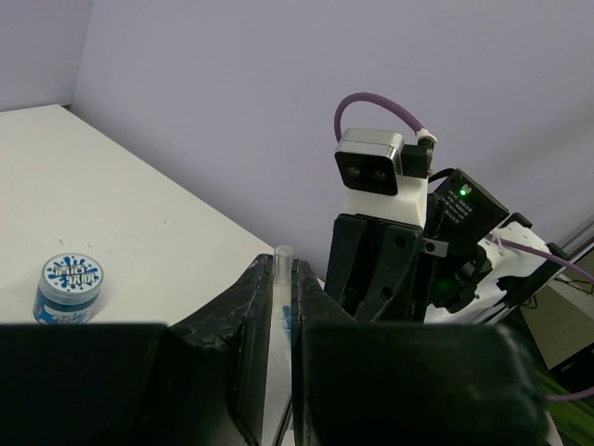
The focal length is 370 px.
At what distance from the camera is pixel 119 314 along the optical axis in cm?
48.7

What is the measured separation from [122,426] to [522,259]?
1.713 feet

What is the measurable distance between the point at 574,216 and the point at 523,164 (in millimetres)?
132

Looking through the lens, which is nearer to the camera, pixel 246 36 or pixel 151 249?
pixel 151 249

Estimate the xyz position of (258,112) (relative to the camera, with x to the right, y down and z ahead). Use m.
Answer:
(-0.075, -0.222, 0.714)

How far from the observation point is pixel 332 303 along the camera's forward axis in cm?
9.7

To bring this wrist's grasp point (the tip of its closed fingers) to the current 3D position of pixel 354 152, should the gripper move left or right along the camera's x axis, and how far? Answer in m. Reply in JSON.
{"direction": "right", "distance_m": 0.043}

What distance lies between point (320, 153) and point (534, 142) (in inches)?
14.53

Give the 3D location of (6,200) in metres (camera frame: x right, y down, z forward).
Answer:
(-0.428, -0.039, 0.531)

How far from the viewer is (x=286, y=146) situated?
0.726m

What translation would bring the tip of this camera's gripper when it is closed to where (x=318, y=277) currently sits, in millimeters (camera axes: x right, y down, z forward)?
(55, 98, 677)

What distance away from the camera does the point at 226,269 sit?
659mm

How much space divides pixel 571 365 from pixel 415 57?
2.979 meters

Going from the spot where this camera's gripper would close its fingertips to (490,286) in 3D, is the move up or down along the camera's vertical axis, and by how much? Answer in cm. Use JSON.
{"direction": "down", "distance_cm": 6.8}

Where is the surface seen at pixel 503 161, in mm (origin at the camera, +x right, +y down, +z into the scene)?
(361, -114, 632)

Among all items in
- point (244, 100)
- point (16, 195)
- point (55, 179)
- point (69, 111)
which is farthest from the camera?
point (69, 111)

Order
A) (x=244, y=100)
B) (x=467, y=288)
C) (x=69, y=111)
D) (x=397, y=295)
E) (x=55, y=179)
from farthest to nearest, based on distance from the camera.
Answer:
1. (x=69, y=111)
2. (x=244, y=100)
3. (x=55, y=179)
4. (x=467, y=288)
5. (x=397, y=295)

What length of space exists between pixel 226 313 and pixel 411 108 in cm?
63.4

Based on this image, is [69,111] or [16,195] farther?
[69,111]

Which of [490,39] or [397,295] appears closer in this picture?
[397,295]

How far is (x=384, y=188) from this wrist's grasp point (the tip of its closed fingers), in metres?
0.128

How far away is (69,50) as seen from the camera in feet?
2.380

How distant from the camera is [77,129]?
0.747 meters

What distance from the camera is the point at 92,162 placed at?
0.693 metres

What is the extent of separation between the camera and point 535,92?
57.8 centimetres

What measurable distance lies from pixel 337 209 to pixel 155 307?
0.397 m

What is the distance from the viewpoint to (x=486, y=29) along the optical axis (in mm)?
561
